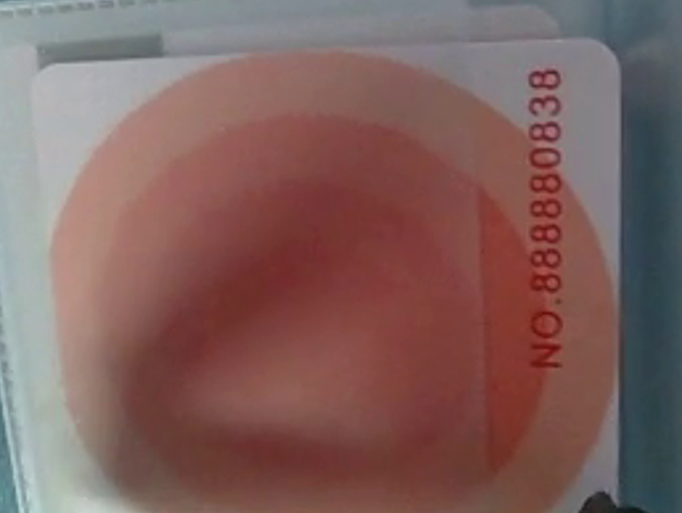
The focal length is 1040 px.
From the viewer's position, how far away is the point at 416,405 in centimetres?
9.7

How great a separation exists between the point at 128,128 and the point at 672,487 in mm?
60

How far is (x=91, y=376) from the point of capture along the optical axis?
0.347 ft

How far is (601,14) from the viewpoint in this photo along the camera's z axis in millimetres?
86

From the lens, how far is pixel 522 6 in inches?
3.43

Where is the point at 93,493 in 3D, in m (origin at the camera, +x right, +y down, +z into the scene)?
(-0.026, 0.025, 0.109)

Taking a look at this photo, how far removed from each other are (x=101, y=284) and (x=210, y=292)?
1.2 centimetres

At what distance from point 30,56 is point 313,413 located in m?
0.044

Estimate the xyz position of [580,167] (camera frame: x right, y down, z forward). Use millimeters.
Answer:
(20, -8, 88)

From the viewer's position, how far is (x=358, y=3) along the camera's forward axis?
0.090 meters

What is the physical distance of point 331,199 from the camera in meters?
0.094

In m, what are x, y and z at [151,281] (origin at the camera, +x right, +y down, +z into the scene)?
(-0.019, 0.002, 0.101)

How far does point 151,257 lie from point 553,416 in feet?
0.133

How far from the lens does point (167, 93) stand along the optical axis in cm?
9.6

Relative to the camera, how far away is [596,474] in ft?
0.310

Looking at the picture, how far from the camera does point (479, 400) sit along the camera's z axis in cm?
9.5

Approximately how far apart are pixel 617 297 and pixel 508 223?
1.1cm

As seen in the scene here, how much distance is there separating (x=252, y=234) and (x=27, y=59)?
0.028 metres
